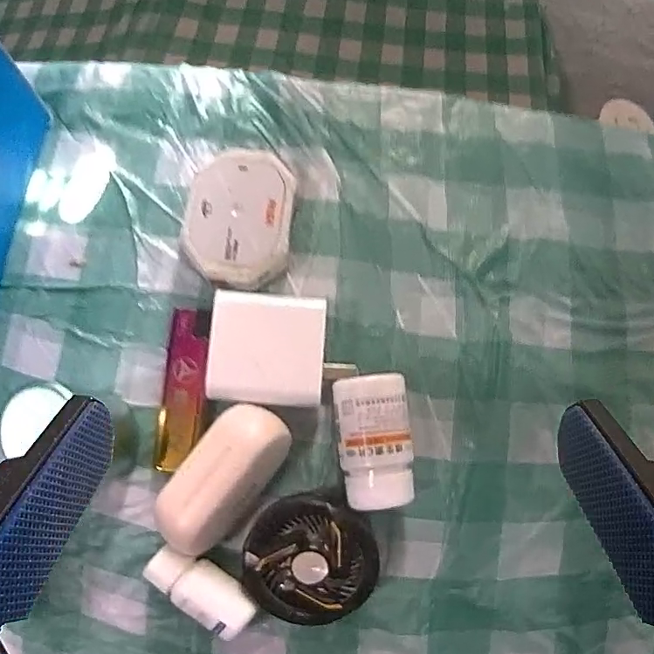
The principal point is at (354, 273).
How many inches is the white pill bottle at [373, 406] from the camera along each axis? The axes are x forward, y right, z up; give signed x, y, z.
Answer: 8.7, 0.7, -2.5
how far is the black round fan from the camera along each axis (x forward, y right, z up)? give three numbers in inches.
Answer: 7.8, -0.4, -4.9
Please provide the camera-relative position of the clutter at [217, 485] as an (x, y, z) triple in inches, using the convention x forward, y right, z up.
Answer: 7.8, -1.8, -3.7
